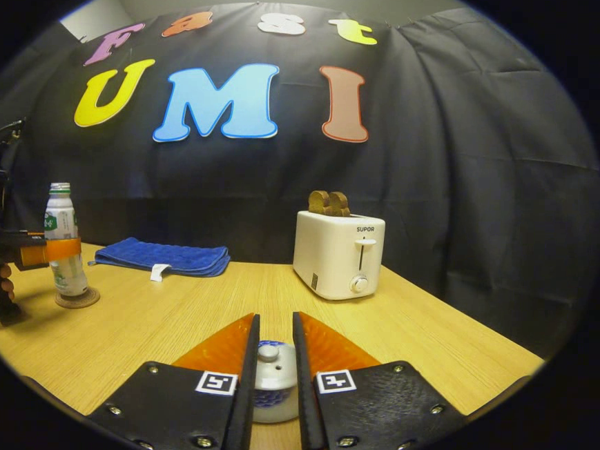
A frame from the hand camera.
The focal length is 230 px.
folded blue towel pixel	165,257
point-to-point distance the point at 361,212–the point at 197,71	730 mm
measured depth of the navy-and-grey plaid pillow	not in frame
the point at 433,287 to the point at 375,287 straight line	275 mm
